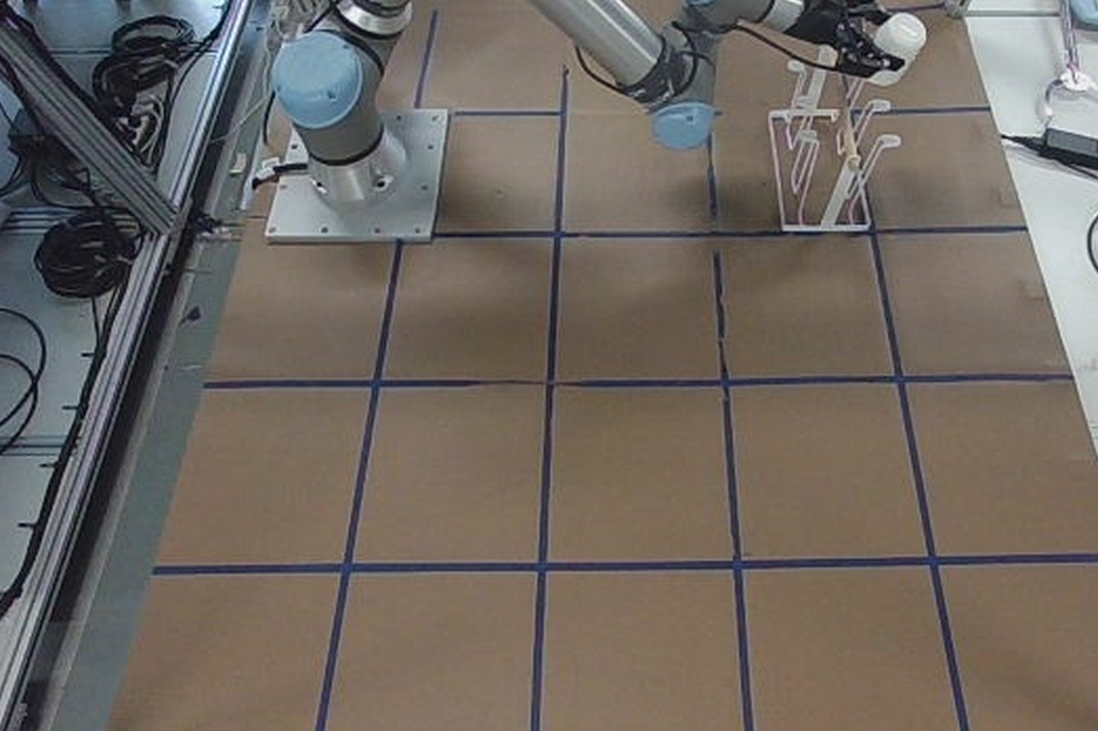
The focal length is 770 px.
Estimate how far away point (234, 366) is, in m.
1.075
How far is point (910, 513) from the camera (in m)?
0.974
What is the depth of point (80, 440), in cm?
170.1
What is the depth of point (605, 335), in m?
1.098
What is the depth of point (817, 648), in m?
0.896
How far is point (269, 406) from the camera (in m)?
1.051
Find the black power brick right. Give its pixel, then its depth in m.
(1080, 148), 1.328 m
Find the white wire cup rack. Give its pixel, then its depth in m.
(819, 188), 1.207 m
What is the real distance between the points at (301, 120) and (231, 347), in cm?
33.4
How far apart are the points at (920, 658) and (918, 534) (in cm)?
13.9
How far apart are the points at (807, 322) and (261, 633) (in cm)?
79.6
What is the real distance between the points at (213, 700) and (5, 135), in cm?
191.5
